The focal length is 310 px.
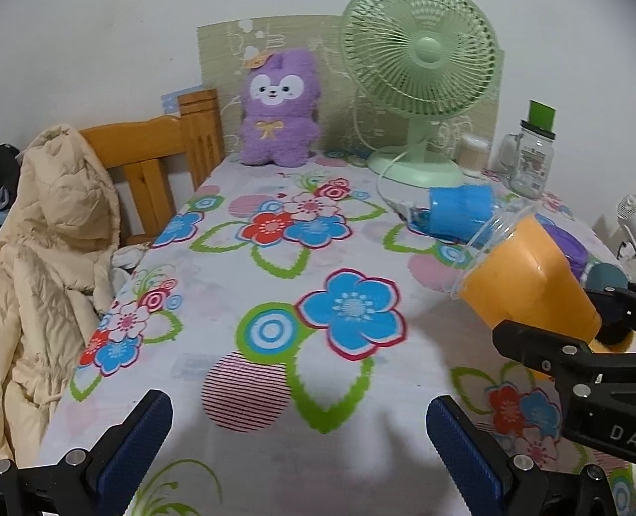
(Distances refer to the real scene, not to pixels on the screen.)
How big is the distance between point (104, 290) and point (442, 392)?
19.84 inches

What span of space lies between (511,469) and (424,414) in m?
0.115

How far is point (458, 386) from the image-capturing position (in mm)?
179

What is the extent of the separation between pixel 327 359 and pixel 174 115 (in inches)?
22.24

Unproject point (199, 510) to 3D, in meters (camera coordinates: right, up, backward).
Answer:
(-0.061, -0.130, -0.110)

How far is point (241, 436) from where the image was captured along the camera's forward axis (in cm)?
15.0

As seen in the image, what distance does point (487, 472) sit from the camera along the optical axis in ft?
0.193

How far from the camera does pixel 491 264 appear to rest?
13.5cm

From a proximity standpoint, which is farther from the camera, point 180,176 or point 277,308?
point 180,176

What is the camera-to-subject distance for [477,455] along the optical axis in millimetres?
66

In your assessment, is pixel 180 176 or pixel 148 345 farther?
pixel 180 176

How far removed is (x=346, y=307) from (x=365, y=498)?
0.145 meters

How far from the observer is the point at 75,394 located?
0.156 metres

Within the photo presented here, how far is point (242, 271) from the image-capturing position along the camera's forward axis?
10.84 inches

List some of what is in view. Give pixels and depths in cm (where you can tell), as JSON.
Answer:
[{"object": "tablecloth", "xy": [294, 306], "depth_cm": 24.0}, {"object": "beige jacket", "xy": [41, 256]}]

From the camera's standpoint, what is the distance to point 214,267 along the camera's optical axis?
28.1cm

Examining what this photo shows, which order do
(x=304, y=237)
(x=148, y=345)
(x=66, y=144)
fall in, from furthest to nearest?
1. (x=66, y=144)
2. (x=304, y=237)
3. (x=148, y=345)

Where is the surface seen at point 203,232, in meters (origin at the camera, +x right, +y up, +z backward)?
(-0.130, 0.032, -0.334)
